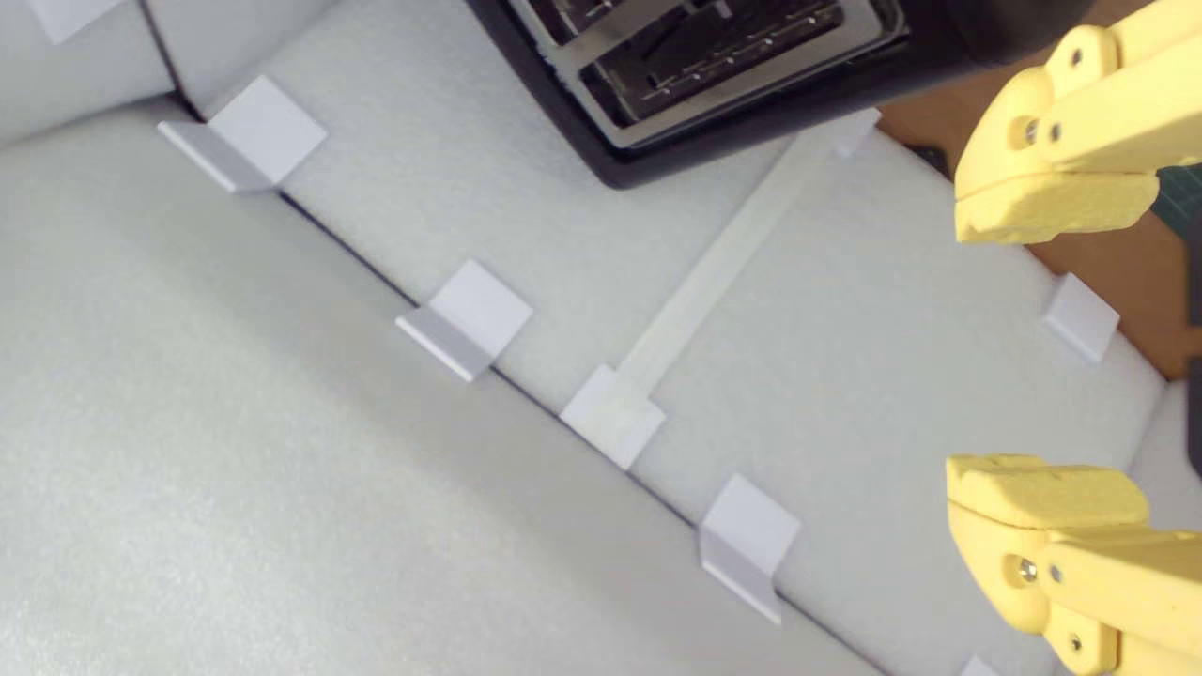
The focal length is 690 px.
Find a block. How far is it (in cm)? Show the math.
Location: (1083, 320)
Edges: (1054, 294), (1109, 342)
Apparent span = √((1109 − 1054)² + (342 − 294)²) = 73 px
Real span ≈ 7.7 cm
Depth = focal length × real span / apparent span = 690 × 7.7 / 73 = 72.8 cm
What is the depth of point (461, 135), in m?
0.616
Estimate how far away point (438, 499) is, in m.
0.442
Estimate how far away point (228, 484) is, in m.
0.383
